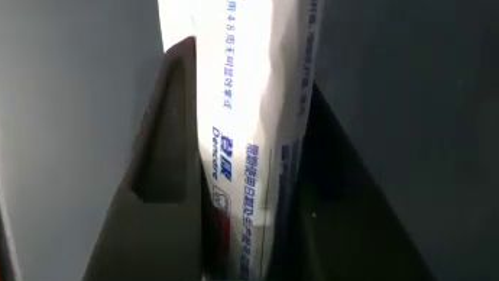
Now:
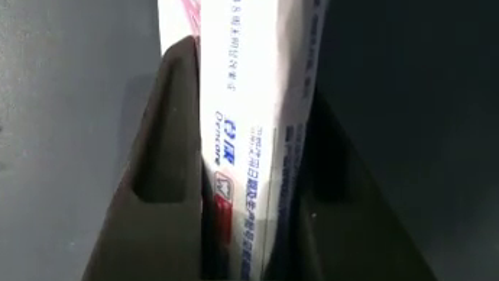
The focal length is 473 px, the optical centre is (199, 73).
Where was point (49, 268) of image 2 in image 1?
[141, 25]
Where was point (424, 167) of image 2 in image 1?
out of view
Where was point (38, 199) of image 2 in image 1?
out of view
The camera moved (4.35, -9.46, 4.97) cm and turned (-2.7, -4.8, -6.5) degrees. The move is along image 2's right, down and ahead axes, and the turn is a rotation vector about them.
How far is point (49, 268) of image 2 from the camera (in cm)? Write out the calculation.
Match in image 1: (141, 25)
Lens distortion: small
Without the rotation = (141, 25) rotated by (2.7, 4.8, 6.5) degrees = (188, -1)
Shift in y = -1 - 268 = -269 px
Pixels from centre = -1 - 73 = -74 px
Depth = (focal length * move down - pixels from centre * move ahead) / shift = (473 * (-9.46) - (-74) * 4.97) / (-269) = (-4474.58 - (-367.78)) / (-269) = -4106.8 / (-269) = 15.3 cm
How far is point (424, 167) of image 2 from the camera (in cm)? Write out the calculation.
Match in image 1: out of view, so can't triangulate
Estimated depth ≈ 16.8 cm
